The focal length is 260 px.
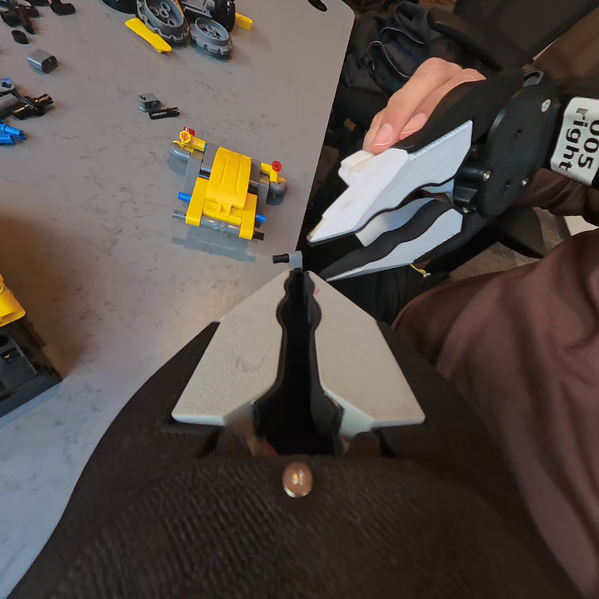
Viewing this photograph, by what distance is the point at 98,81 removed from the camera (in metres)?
0.193

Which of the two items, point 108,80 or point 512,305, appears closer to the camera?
point 108,80

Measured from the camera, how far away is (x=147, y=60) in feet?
0.718

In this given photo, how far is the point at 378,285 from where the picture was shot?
1.136ft

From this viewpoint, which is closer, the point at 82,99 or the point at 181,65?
the point at 82,99

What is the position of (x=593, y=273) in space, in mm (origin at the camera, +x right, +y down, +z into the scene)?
(238, -21, 209)

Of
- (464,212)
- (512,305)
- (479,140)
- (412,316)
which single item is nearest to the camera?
(479,140)

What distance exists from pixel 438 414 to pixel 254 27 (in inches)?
16.83

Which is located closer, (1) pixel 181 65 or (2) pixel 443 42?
(1) pixel 181 65

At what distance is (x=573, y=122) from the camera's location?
143mm

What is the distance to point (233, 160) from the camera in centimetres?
18.2

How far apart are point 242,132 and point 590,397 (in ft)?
1.069

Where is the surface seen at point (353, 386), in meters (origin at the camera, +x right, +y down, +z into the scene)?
(0.015, 0.024, 0.072)

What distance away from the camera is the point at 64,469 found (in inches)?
4.43

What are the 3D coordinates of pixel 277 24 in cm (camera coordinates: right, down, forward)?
(-2.7, -34.5, 32.4)

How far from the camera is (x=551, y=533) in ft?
0.511

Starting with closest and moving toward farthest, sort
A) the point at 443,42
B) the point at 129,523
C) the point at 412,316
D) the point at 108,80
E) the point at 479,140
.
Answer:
the point at 129,523 → the point at 479,140 → the point at 108,80 → the point at 412,316 → the point at 443,42

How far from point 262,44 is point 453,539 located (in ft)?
1.378

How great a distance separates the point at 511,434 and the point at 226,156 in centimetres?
27.9

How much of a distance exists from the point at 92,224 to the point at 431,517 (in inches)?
7.83

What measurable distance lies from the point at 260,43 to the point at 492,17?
1018 mm

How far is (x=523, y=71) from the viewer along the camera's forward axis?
0.130m

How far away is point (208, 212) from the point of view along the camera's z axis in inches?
6.35
